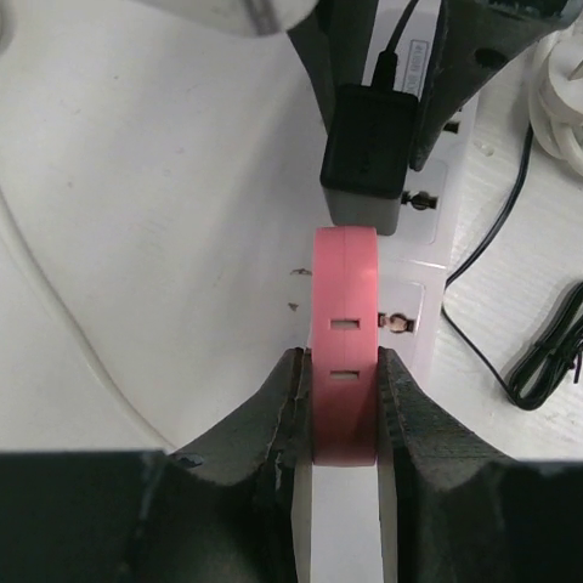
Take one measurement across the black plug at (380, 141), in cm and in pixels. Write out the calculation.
Actual span ~ 2.5 cm
Endpoints: (329, 132), (411, 147)
Span in pixels = sqrt((411 - 329)**2 + (147 - 132)**2) = 83 px
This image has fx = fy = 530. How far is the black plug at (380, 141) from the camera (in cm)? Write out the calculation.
Distance from the camera = focal length * actual span / span in pixels = 530 * 2.5 / 83 = 16.0 cm
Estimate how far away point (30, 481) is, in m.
0.033
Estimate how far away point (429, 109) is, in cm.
15.0
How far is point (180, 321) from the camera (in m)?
0.238
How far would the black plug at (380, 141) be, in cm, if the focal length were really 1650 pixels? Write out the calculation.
Distance from the camera = focal length * actual span / span in pixels = 1650 * 2.5 / 83 = 49.7 cm
